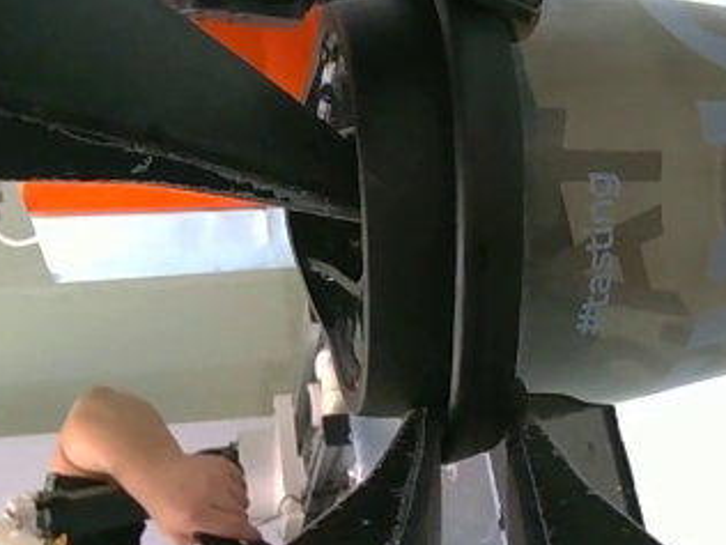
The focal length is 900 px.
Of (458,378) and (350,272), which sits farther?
(350,272)

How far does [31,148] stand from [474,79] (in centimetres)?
5.9

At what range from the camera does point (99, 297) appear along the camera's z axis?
2216mm

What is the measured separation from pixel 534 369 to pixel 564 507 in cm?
4.1

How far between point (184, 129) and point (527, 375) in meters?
0.061

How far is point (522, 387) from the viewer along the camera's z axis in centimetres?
12.9

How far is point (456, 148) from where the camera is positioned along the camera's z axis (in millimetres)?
119

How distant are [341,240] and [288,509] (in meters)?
0.868

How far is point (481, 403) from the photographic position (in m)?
0.128

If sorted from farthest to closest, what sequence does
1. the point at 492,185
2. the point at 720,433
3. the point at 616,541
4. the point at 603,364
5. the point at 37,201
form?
the point at 37,201 → the point at 720,433 → the point at 603,364 → the point at 492,185 → the point at 616,541

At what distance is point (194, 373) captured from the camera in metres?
2.346

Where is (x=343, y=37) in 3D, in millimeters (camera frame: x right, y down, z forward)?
(-2, -34, 134)

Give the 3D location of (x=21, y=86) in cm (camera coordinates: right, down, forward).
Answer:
(-4.1, -2.3, 11.8)

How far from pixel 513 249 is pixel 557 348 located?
21 millimetres

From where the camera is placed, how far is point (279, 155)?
0.142m

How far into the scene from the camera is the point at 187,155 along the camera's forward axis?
0.427 ft

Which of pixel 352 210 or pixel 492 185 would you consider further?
pixel 352 210

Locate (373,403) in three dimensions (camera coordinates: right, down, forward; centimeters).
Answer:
(0.2, 2.1, 14.2)

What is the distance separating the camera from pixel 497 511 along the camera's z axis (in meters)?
0.395

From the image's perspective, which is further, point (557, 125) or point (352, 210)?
point (352, 210)

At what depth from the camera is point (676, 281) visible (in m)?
0.132

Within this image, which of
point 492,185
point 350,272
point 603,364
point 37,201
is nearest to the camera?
point 492,185

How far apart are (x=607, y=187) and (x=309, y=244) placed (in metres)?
0.073
